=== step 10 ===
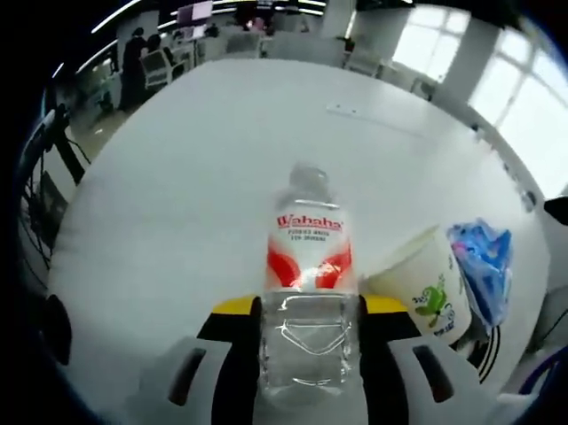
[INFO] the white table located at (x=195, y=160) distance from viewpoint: 19.3 cm
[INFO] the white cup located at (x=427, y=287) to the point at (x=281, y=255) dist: 8.9 cm
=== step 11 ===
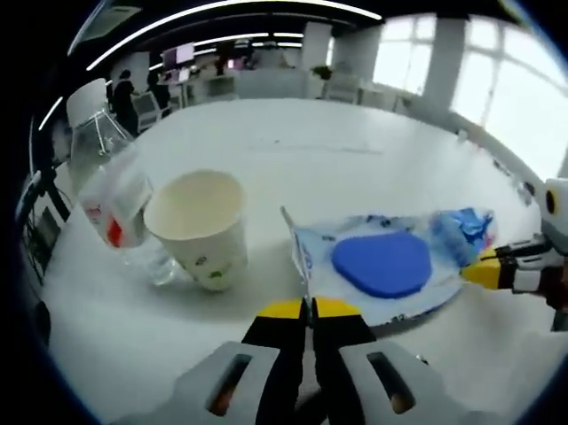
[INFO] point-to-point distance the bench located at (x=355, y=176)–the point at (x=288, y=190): 11.7 cm
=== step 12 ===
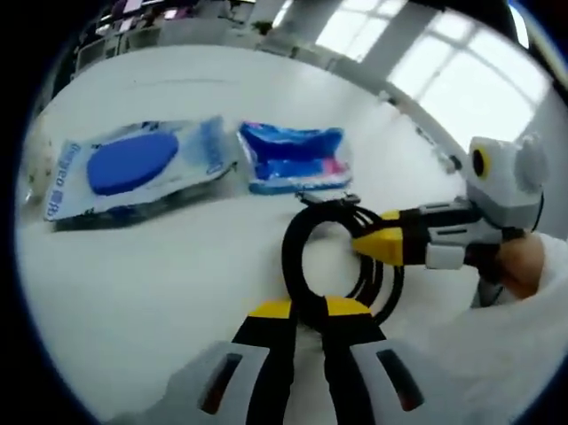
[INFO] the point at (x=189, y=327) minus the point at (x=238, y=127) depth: -6.6 cm
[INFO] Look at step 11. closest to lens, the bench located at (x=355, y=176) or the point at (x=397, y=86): the bench located at (x=355, y=176)
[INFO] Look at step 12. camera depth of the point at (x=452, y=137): 140.9 cm
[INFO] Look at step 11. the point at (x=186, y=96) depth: 246.9 cm
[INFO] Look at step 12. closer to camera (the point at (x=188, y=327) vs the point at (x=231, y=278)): the point at (x=188, y=327)
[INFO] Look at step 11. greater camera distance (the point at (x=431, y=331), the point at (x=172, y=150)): the point at (x=172, y=150)
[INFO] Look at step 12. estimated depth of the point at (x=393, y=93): 184.5 cm
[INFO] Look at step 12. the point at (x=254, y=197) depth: 16.3 cm
